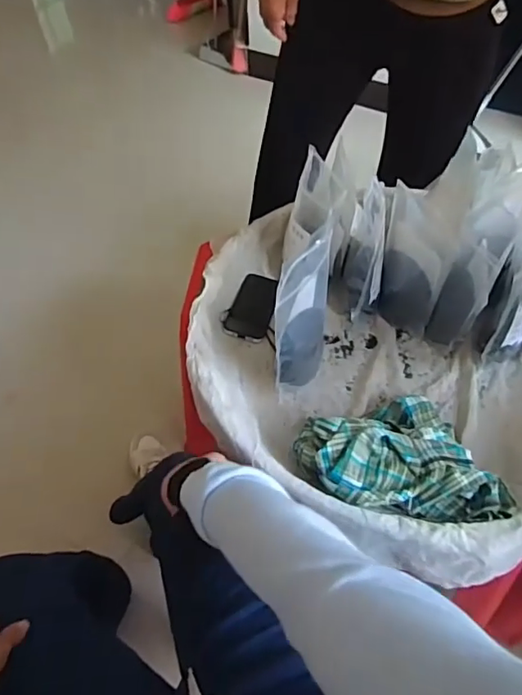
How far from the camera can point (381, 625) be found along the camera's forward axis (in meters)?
0.30

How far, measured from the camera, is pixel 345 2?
1.03m

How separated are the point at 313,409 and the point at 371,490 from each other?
194 millimetres

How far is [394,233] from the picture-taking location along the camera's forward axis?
900 millimetres

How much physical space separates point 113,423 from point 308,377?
3.200 ft

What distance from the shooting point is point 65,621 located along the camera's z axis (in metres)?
0.60

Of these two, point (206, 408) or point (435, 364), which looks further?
point (435, 364)

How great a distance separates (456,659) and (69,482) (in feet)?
4.77

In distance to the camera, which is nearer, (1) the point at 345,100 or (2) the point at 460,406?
(2) the point at 460,406

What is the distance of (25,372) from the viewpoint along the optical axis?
5.023 feet

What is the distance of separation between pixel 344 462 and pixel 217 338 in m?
0.33

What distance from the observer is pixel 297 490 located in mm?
687

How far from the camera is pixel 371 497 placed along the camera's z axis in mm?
666

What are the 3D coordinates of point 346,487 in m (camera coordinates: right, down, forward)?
(0.109, 0.179, 0.675)

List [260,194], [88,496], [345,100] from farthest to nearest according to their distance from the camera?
[88,496], [260,194], [345,100]

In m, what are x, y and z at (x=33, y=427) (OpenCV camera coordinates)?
(-0.645, 0.226, 1.494)

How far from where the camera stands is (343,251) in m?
0.91

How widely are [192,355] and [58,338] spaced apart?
907 mm

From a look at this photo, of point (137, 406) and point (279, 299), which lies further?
point (137, 406)

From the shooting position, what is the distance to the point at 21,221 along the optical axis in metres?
2.56

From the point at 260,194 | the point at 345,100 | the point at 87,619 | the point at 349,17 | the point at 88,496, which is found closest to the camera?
the point at 87,619

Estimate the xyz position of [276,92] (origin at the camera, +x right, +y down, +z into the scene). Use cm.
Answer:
(3.6, -58.2, 120.6)

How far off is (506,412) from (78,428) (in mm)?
1216
